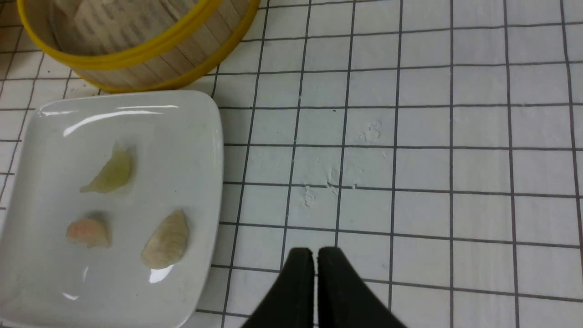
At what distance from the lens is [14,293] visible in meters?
0.40

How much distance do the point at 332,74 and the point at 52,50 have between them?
0.902ft

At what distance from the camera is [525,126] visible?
349 millimetres

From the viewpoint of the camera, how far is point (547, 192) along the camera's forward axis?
330 mm

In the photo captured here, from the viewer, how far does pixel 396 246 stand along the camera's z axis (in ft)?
1.14

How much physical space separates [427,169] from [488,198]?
5.3cm

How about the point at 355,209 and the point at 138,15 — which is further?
the point at 138,15

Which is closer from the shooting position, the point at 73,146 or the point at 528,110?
the point at 528,110

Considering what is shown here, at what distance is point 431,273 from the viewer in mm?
334

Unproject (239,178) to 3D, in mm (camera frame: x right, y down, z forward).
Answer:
(-59, 7, 400)

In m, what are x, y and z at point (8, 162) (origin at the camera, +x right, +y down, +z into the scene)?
(-0.329, -0.010, 0.466)

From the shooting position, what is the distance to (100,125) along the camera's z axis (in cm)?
45.0

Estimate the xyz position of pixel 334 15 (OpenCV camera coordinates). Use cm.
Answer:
(3.6, -16.1, 42.8)

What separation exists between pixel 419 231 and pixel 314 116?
145mm

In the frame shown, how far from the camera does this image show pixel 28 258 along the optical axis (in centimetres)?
41.3

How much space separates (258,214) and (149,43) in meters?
0.18

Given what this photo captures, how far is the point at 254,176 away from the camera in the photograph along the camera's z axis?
396 millimetres

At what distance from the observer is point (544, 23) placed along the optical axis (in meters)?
0.37

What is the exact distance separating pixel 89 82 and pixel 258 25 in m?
0.19

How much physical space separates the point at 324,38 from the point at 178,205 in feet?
0.73
